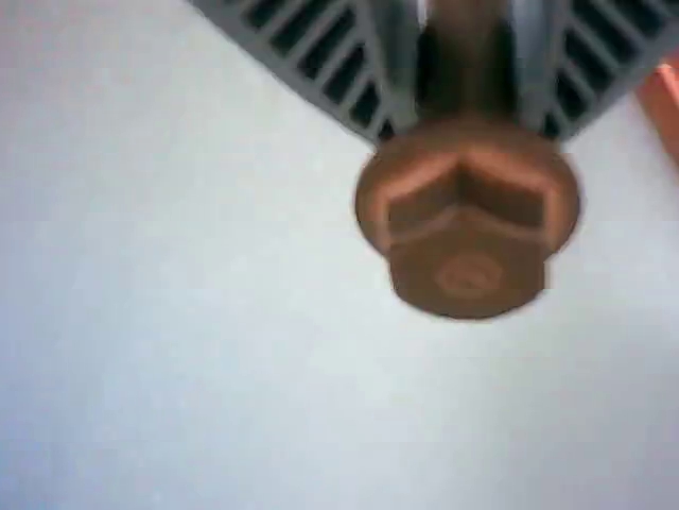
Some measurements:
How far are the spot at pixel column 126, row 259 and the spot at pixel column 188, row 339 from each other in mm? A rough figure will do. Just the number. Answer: 38
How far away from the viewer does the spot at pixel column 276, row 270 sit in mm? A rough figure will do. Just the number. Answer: 170
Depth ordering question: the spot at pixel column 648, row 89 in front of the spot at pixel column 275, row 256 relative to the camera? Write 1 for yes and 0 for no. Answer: 1
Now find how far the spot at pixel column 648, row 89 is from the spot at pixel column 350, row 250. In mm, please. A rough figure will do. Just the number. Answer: 99
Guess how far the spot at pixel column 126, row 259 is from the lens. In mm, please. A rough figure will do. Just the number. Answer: 170
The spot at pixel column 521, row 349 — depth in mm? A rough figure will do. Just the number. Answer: 180
